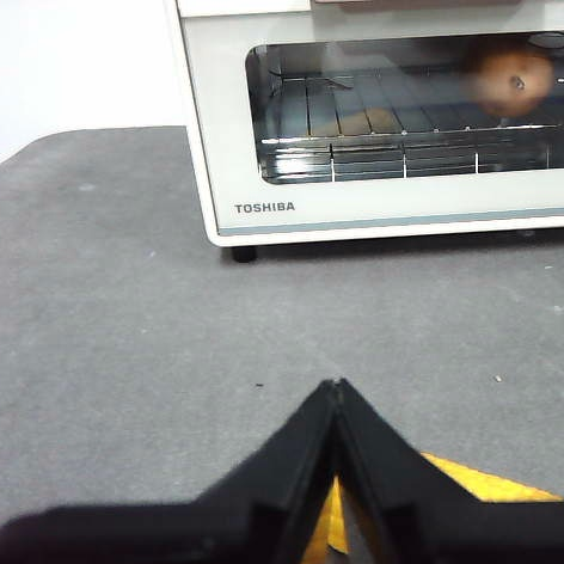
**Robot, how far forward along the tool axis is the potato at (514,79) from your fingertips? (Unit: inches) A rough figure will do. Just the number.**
10

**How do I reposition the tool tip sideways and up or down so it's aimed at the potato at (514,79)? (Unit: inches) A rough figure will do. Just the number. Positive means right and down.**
4, -3

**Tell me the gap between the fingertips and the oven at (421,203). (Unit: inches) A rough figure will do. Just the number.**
11

